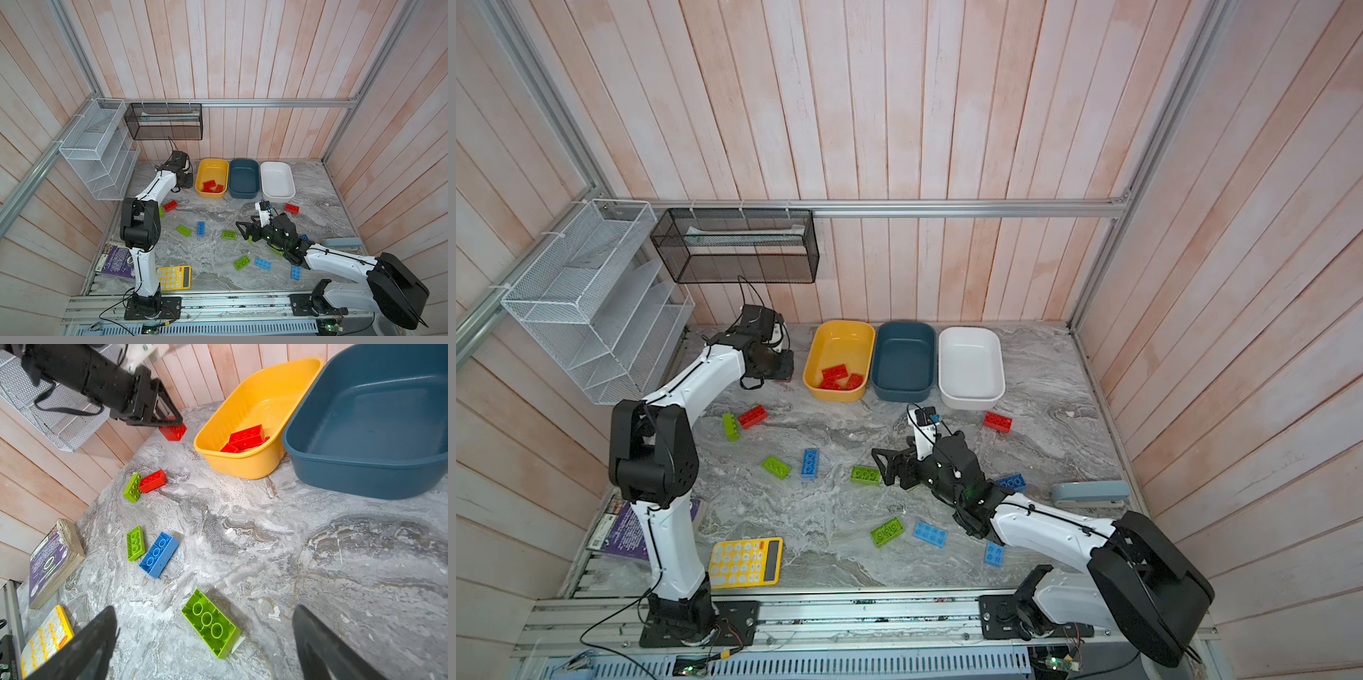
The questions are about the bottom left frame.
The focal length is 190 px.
**Question:** Along the viewing direction, how far away is the lime brick seen at [209, 623]? Give it in cm. A rough figure will do.
**Answer:** About 22 centimeters.

**Question:** Give the depth of point [34, 360] relative to the camera. Give it in cm. A rough figure will do.
**Answer:** Its depth is about 19 centimeters.

**Question:** What's the z-distance of point [175, 456] from the camera? Give it in cm. A rough figure will do.
**Answer:** Around 51 centimeters.

**Question:** How far would I have to move to get from the lime brick seen at [209, 623] to point [327, 386] in a straight line? Give it in cm. A rough figure will do.
**Answer:** About 38 centimeters.

**Question:** Point [136, 605] closer than point [103, 591]?
**Answer:** yes

